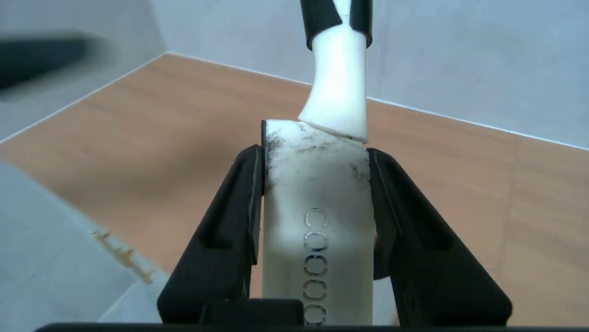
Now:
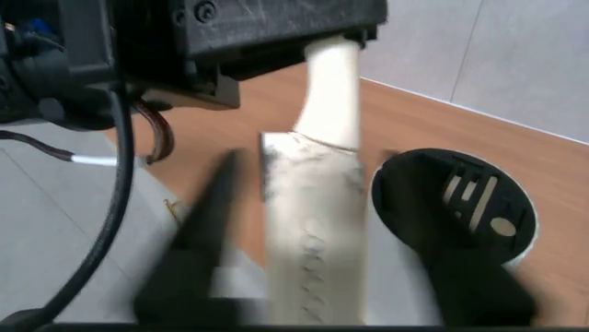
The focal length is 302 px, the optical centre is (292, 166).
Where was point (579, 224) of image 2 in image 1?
[492, 208]
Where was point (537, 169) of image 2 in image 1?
[457, 159]
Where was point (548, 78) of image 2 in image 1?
[458, 74]
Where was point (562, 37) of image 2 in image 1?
[463, 36]
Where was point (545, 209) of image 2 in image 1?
[464, 197]
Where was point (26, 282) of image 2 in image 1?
out of view
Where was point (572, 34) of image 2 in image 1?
[471, 33]
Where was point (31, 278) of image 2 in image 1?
out of view
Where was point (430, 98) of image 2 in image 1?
hidden
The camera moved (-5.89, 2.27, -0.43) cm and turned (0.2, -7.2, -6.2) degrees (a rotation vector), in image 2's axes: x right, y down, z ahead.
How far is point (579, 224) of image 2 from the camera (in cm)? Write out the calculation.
Match in image 1: (492, 208)
Lens distortion: small
With the camera's turn undone = (492, 208) rotated by (-0.2, 7.2, 6.2) degrees = (545, 239)
Parallax in x = 545 - 579 = -34 px
Pixels from centre = 545 - 292 = 253 px
Depth = (focal length * move right - pixels from centre * move ahead) / parallax = (302 * (-5.89) - 253 * (-0.43)) / (-34) = (-1778.78 - (-108.79)) / (-34) = -1669.99 / (-34) = 49.1 cm
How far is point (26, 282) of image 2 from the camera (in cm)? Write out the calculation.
Match in image 1: out of view, so can't triangulate
Estimated depth ~ 89.9 cm
